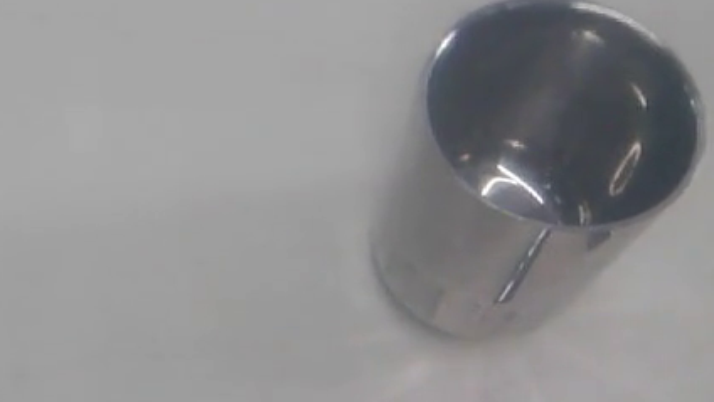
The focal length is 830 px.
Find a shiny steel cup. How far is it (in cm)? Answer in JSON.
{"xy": [561, 118], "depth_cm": 25.4}
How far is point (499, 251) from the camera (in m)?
0.213
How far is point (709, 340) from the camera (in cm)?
27.5
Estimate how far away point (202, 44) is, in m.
0.324
